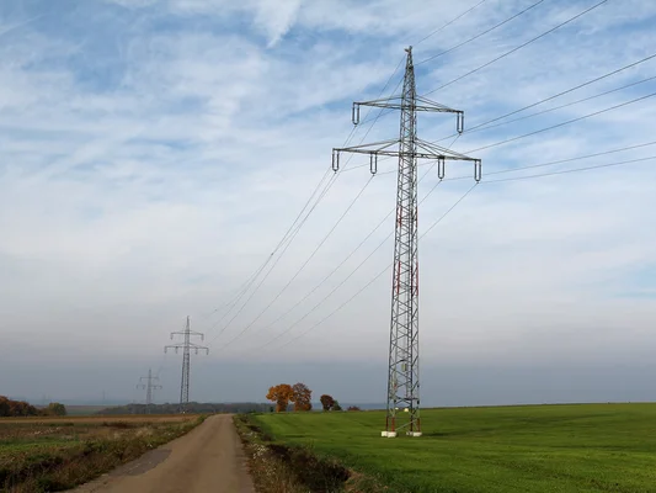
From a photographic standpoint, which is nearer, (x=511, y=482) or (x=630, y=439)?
(x=511, y=482)

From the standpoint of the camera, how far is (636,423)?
78153 mm

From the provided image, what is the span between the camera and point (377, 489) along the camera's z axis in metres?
25.1

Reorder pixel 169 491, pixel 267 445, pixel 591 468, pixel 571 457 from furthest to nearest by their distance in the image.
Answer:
pixel 267 445
pixel 571 457
pixel 591 468
pixel 169 491

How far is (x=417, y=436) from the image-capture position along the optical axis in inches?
2502

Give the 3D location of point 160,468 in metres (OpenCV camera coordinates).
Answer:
(-8.54, 11.34, 34.74)

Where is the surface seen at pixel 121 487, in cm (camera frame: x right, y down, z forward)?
(-816, 949, 2687)

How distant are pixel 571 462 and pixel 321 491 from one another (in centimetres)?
1649

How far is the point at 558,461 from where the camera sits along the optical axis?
3675 cm

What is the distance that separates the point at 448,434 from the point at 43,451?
4347 cm

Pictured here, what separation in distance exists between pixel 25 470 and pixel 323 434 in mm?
45186

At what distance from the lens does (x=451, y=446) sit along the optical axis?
163 feet

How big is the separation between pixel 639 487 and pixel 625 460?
12134 millimetres

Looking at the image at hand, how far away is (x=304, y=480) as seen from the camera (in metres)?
29.3

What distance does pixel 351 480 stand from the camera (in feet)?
95.1

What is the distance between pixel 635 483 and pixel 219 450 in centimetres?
2947

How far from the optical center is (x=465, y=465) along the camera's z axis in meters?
36.0

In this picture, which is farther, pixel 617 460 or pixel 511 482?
pixel 617 460

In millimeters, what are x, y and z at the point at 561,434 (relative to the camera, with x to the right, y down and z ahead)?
(22945, 18413, 66688)

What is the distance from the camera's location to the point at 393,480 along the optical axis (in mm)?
28821

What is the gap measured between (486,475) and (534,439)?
106ft

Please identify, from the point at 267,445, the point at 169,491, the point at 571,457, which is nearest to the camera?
the point at 169,491

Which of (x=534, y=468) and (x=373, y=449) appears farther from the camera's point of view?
(x=373, y=449)
